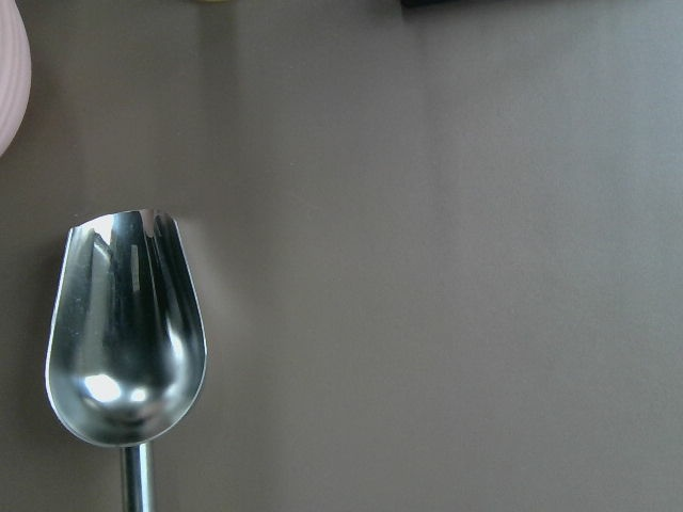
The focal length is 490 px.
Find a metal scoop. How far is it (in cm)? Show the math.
Pixel: (126, 331)
Endpoints: (47, 349), (205, 371)
Span in pixels = sqrt((205 - 47)^2 + (371 - 349)^2) = 160 px
Actual span: about 9.8 cm
Depth = focal length * actual span / span in pixels = 490 * 9.8 / 160 = 30.0 cm
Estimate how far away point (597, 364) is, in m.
0.338
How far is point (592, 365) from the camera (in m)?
0.338
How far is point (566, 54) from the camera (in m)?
0.340
